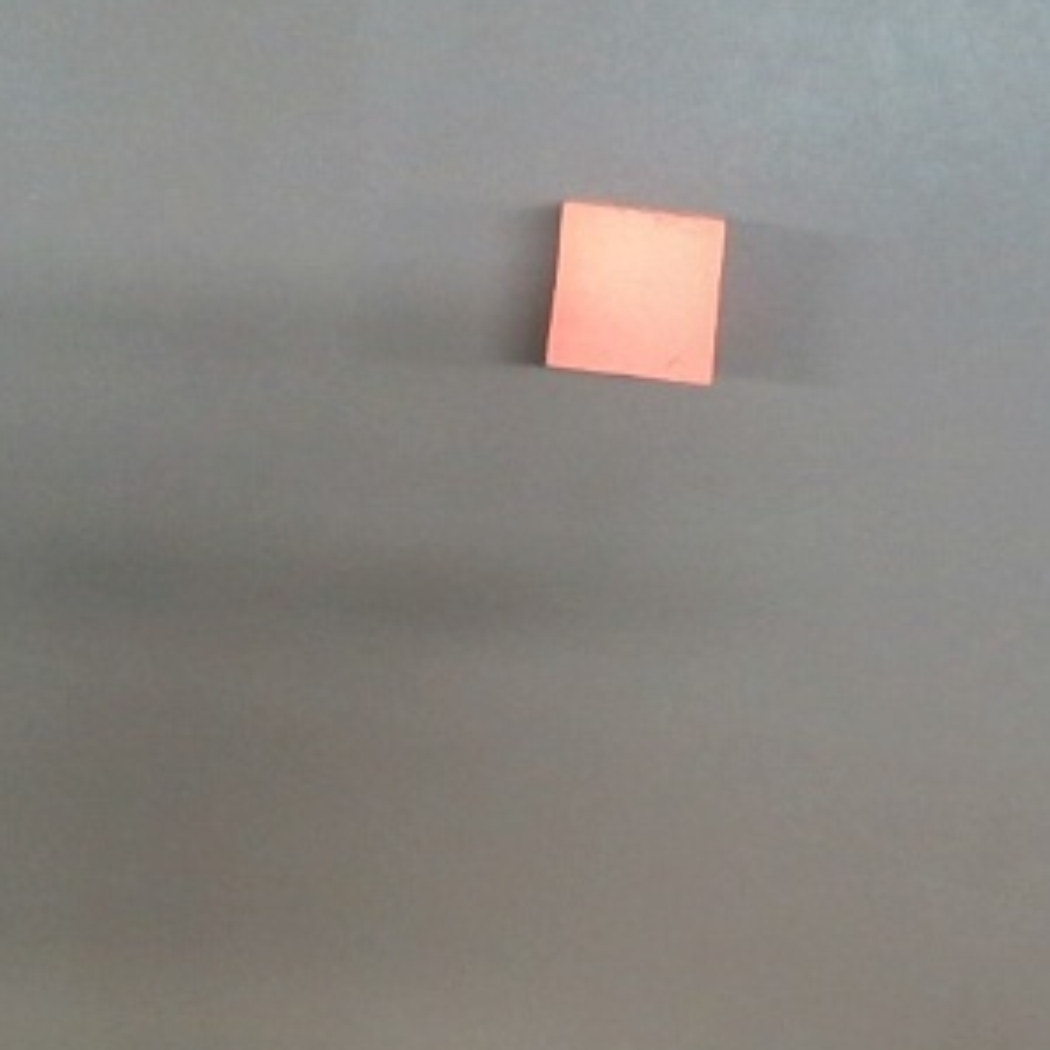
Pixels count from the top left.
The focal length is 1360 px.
width (the orange block at [638, 274]) (cm) ... 5.9
the orange block at [638, 274] camera range (cm) ... 49.9
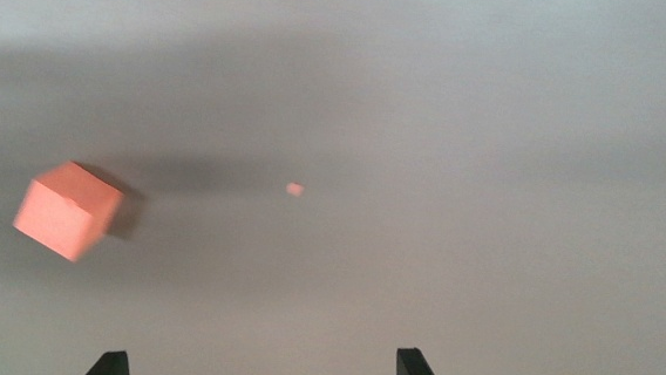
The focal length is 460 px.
the orange block at [68, 209] camera range (cm) ... 42.8
